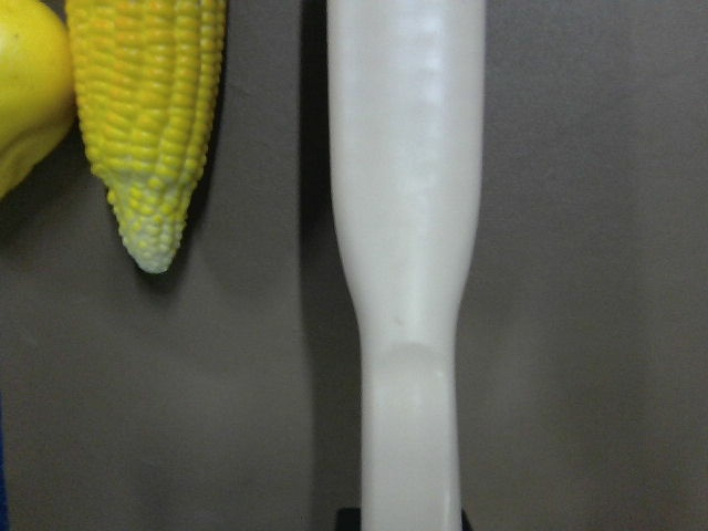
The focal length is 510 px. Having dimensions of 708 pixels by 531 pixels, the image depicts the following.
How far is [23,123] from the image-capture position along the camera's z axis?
0.158 metres

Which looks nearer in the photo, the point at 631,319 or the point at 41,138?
the point at 41,138

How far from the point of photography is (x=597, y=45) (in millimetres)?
179

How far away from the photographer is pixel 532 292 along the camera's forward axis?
0.195m

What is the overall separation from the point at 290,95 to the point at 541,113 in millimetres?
91

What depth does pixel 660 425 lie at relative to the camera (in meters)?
0.201

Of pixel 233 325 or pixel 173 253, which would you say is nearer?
pixel 173 253

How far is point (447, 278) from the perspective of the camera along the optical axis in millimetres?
119

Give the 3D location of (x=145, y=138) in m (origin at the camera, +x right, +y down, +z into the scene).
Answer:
(-0.063, -0.038, 0.154)

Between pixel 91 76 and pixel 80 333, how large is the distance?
10.7cm

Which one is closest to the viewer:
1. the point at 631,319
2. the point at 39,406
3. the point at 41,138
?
the point at 41,138

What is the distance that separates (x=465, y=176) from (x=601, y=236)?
98mm

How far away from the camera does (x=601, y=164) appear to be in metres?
0.186

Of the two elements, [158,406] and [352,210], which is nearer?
[352,210]

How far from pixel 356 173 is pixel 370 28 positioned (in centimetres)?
3.2

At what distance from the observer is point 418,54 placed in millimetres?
113

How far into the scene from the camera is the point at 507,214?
19.1cm

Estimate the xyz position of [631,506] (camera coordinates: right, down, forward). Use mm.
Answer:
(112, 99, 208)

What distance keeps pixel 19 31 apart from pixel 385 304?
135 millimetres

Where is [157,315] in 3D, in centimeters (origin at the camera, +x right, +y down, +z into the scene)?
(-8.0, 2.1, 20.6)

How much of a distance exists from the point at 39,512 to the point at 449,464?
20.2cm

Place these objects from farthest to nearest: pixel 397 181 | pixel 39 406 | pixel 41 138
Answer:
1. pixel 39 406
2. pixel 41 138
3. pixel 397 181

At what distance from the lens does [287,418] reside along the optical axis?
0.211 metres
